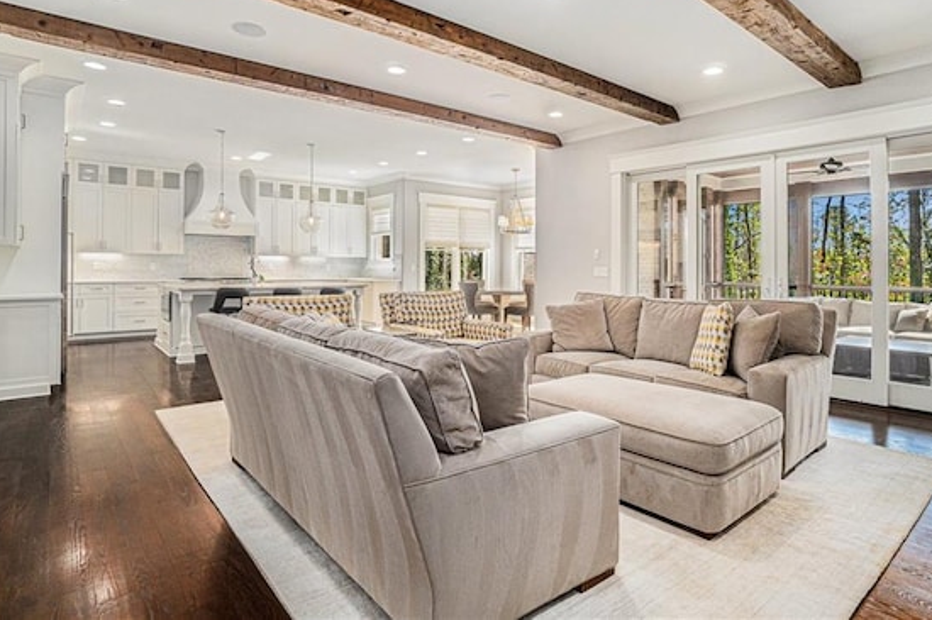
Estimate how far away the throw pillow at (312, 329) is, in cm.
219.9
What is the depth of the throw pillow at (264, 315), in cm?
261.9
